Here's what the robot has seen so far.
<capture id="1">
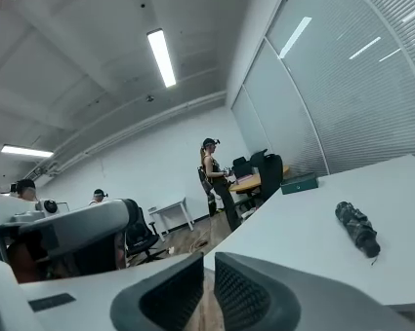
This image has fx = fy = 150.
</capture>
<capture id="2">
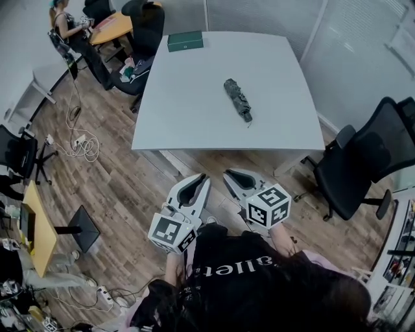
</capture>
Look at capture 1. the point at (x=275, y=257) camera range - 0.4 m.
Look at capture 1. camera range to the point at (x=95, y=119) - 3.3 m.
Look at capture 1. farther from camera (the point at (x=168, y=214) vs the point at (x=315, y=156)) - The point at (x=168, y=214).
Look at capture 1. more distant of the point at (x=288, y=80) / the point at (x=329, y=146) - The point at (x=288, y=80).
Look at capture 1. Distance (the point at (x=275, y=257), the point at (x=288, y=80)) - 1.8 m.
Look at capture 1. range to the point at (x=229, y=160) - 3.5 m.
